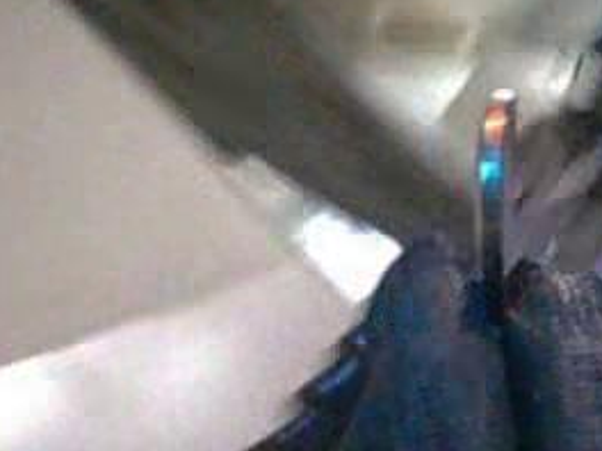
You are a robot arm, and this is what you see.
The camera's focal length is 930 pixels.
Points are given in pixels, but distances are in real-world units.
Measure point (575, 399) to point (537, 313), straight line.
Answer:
About 1.4 centimetres apart.
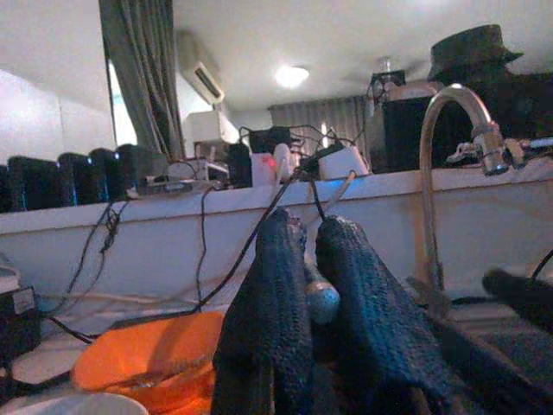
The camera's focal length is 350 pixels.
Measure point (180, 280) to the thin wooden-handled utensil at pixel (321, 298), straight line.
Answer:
About 56.8 centimetres apart.
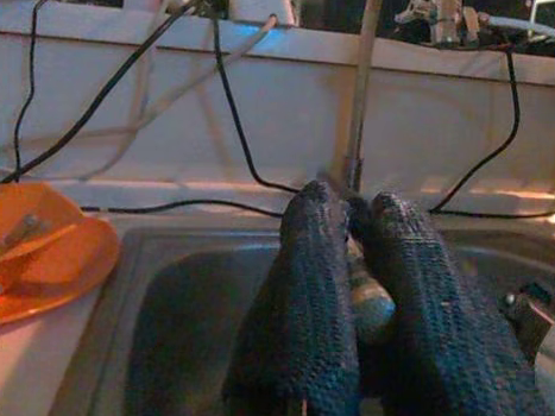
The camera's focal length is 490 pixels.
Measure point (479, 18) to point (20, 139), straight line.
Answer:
About 48.2 centimetres apart.
